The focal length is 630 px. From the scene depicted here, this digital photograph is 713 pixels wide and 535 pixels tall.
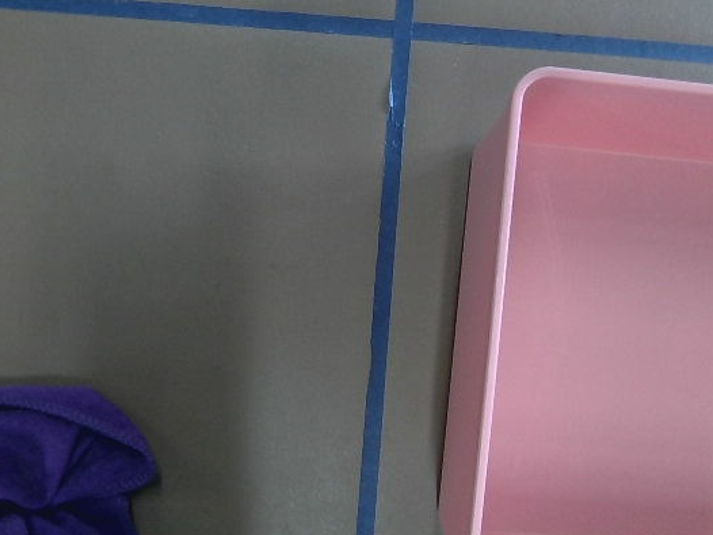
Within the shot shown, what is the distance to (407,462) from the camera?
0.36m

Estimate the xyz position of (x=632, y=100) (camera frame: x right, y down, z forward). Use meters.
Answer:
(0.119, -0.072, 0.275)

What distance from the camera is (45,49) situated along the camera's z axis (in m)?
0.34

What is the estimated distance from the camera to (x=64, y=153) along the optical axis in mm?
343

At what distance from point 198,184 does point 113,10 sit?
10.8cm

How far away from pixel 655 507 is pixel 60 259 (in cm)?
36.5

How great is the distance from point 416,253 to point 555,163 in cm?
9.3

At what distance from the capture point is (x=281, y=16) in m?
0.35

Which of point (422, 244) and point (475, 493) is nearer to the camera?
point (475, 493)

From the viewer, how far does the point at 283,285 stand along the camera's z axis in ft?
1.15

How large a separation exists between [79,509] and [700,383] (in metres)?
0.35

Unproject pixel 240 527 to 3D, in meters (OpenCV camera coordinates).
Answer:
(-0.065, 0.147, 0.354)

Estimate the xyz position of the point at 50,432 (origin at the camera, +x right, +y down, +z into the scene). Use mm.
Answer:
(-162, 88, 327)

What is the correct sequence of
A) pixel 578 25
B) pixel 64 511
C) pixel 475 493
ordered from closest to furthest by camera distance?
pixel 475 493
pixel 64 511
pixel 578 25

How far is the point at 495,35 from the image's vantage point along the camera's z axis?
14.01 inches

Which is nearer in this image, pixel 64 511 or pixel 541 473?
pixel 64 511

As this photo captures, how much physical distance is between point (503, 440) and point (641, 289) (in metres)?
0.12

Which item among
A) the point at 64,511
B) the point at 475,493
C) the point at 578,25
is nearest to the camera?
the point at 475,493

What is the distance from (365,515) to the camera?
0.36m

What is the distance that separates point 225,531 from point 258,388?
0.273ft

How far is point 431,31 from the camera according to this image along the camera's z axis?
1.160 ft

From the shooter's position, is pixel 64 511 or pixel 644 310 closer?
pixel 64 511

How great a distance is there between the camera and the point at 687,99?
0.27 meters
